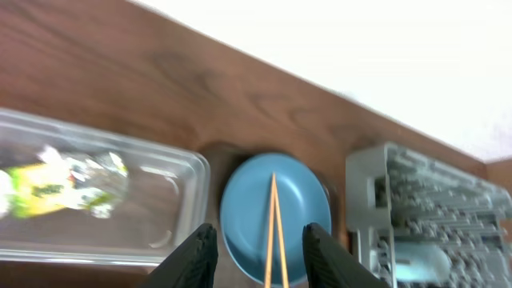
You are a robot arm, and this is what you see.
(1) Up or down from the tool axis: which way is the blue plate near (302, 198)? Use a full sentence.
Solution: To aim directly at the blue plate near (302, 198), the end effector must shift, in its own frame, down.
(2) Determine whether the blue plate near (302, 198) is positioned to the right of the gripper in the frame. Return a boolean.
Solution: true
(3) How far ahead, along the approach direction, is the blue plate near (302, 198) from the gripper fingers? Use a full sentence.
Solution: The forward offset of the blue plate near (302, 198) from the gripper's fingertips along the gripper's pointing direction is 31.5 centimeters.
